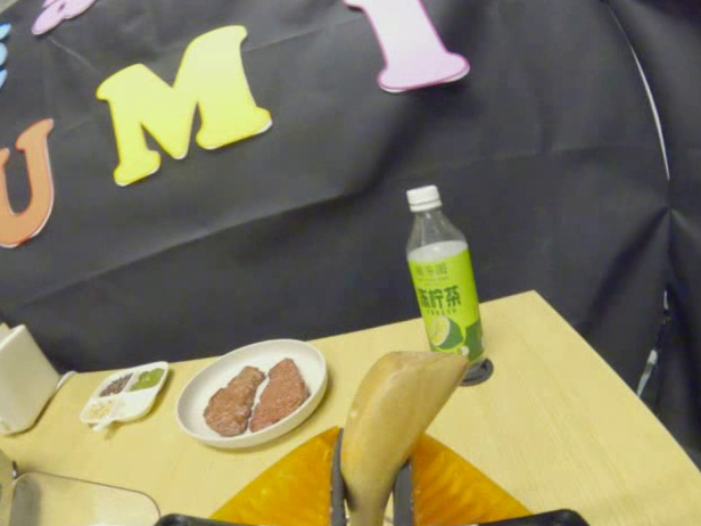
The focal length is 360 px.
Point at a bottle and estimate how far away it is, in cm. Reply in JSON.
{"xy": [444, 281], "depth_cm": 34.5}
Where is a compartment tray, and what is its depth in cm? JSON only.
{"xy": [125, 393], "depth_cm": 48.4}
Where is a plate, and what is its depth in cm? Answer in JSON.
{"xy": [254, 393], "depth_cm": 43.5}
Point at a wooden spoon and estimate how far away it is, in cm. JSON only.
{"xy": [390, 416], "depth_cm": 10.3}
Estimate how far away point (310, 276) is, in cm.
69.5
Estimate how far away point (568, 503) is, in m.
0.196
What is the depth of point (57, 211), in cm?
60.1
